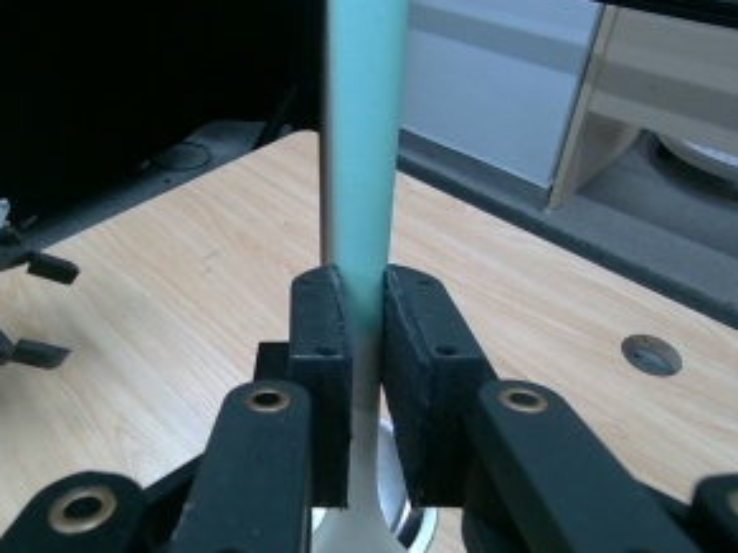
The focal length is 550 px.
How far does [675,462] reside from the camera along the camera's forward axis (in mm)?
441

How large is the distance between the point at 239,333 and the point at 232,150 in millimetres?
1535

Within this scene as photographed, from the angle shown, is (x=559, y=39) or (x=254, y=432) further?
(x=559, y=39)

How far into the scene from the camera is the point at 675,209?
176.3 cm

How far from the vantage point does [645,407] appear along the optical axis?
478 millimetres

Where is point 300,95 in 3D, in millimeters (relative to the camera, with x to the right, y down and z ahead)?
(-229, -595, 1792)

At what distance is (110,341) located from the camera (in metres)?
0.501

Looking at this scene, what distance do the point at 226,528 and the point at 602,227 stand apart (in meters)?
1.784

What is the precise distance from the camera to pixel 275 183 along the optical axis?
27.96 inches

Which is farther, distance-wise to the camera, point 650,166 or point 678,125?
point 650,166

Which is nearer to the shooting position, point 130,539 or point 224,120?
point 130,539

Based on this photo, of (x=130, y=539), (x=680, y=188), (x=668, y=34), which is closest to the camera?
(x=130, y=539)

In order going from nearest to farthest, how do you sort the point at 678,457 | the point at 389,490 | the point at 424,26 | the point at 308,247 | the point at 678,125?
the point at 389,490
the point at 678,457
the point at 308,247
the point at 678,125
the point at 424,26

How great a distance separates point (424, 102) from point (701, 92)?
78.1cm

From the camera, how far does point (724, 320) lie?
1.414m

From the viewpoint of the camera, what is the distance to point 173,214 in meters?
0.652

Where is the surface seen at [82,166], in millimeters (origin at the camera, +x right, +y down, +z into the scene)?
(-859, -331, 1565)

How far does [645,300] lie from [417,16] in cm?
140.0

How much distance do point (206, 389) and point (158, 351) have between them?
2.69 inches

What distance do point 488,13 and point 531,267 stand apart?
119.8 cm

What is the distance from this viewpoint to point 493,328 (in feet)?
1.760

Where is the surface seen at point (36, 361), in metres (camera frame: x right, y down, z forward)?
(-0.260, 0.067, 0.405)

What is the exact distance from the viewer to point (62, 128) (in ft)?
4.803
